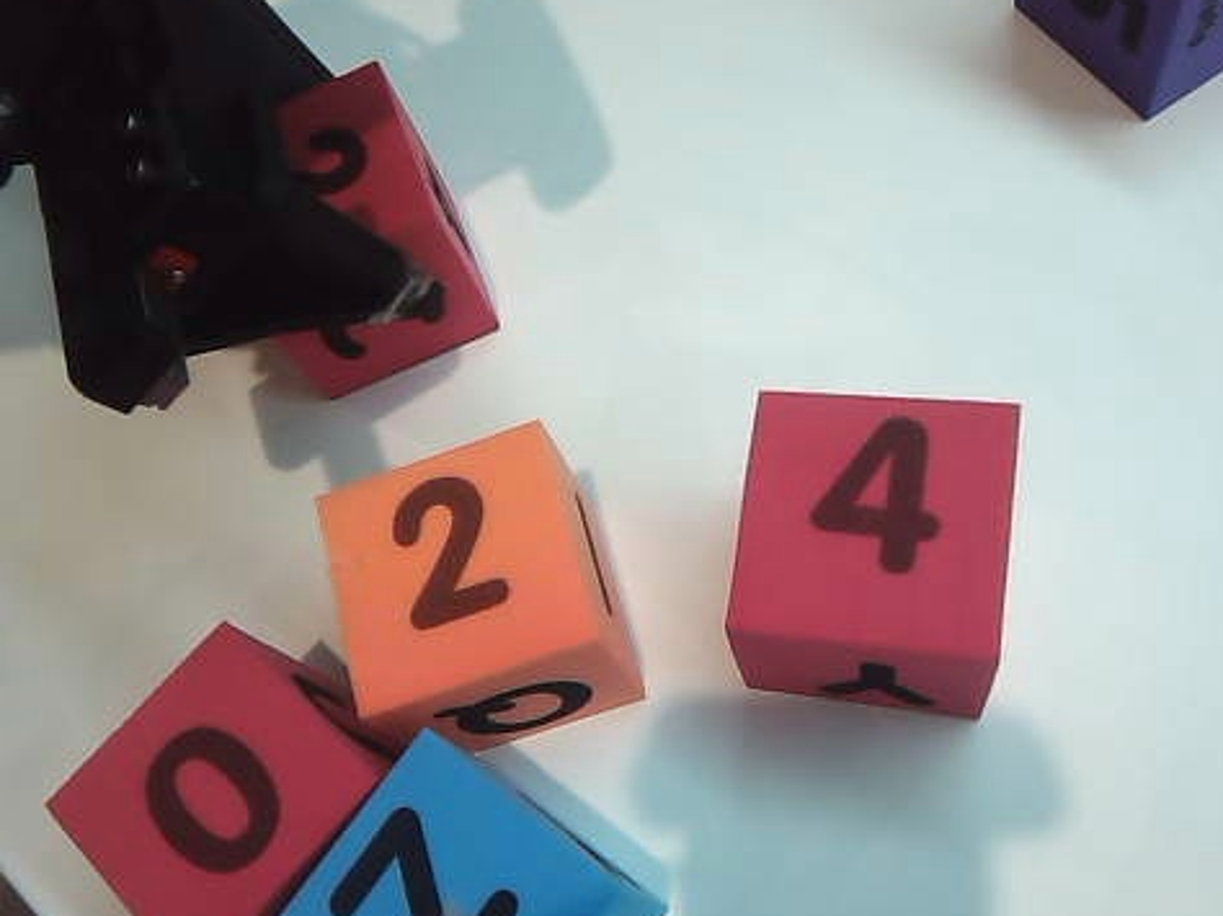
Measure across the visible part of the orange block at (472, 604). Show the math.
Actual size ≈ 6.4 cm
Edges: (428, 459), (513, 735)
Size in pixels = √((513 - 428)² + (735 - 459)²) = 289 px
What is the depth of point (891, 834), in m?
0.247
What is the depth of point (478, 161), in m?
0.334
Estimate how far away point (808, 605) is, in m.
0.218
